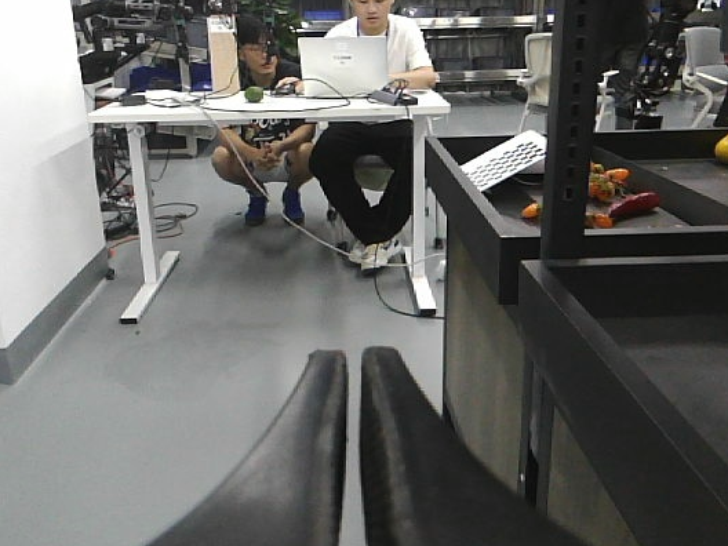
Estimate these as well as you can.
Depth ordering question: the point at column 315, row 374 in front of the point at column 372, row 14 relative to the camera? yep
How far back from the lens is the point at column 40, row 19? approximately 7.4ft
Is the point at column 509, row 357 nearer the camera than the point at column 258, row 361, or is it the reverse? the point at column 509, row 357
